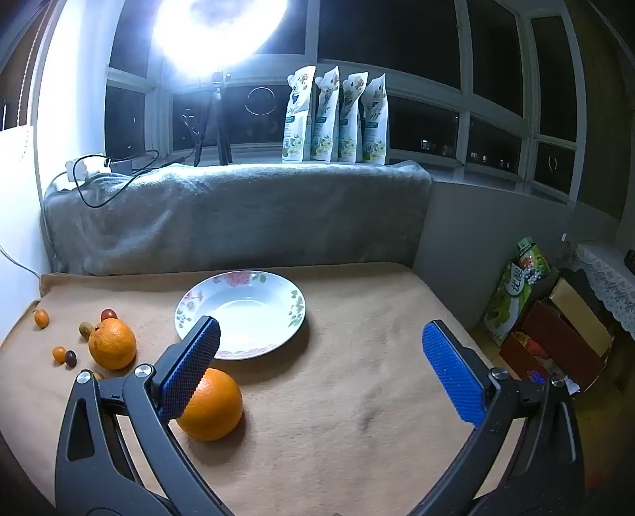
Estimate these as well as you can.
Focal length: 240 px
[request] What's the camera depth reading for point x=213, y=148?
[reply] ~40.2 in.
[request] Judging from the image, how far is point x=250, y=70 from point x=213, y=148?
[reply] ~16.3 in.
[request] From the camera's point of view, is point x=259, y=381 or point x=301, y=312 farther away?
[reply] Point x=301, y=312.
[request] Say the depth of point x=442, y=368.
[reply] ~3.4 in.
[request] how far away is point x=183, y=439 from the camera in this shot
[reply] ~6.1 in.
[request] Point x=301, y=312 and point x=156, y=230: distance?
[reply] ~10.6 in.
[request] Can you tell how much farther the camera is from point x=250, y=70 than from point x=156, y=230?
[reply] ~19.4 in.
